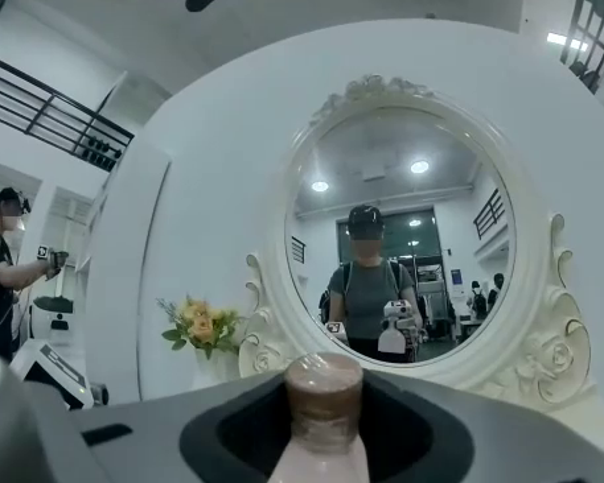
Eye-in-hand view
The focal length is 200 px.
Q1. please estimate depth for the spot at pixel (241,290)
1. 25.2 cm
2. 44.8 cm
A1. 2

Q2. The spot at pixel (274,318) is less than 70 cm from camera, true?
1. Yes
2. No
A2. 1

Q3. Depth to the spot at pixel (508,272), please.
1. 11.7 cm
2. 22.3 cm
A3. 2

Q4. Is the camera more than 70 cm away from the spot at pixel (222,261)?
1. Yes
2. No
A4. 2

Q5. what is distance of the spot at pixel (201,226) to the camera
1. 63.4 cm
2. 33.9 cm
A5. 1

